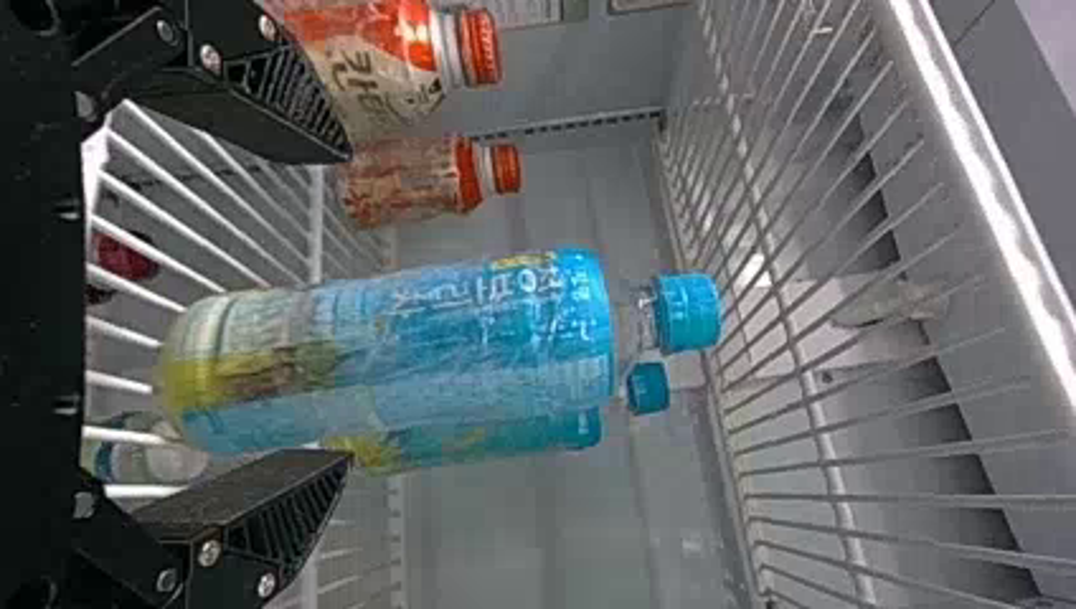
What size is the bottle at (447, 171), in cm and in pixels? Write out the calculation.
True span ≈ 12.8 cm
Edges: (341, 190), (519, 160)
Apparent span = √((519 - 341)² + (190 - 160)²) = 181 px
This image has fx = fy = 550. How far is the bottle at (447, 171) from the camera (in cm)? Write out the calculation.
Distance = focal length · true span / apparent span = 550 · 12.8 / 181 = 38.9 cm
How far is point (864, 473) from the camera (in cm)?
46.9
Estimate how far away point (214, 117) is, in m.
0.132
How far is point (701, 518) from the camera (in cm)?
46.2
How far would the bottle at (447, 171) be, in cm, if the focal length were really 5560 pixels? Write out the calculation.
Distance = focal length · true span / apparent span = 5560 · 12.8 / 181 = 393.2 cm
